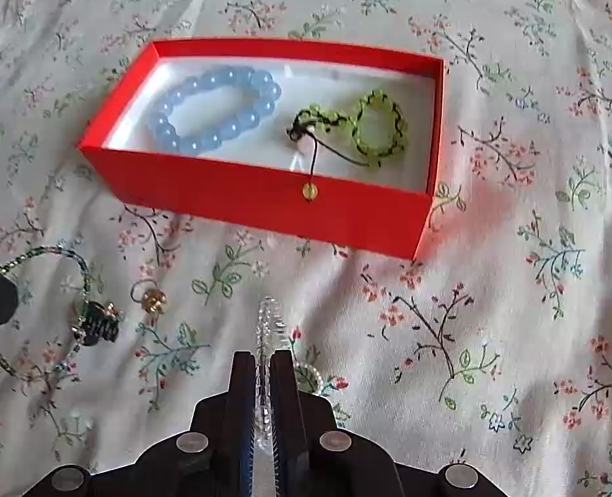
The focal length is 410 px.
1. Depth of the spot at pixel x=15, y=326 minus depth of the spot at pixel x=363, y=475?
14.0 cm
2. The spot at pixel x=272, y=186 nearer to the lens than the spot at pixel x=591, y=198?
yes
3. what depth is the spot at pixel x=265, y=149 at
19.3 cm
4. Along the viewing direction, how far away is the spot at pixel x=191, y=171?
18.1 cm
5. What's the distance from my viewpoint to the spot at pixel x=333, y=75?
20.6 cm
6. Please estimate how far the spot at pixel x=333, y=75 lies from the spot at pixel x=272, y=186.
8.0 cm
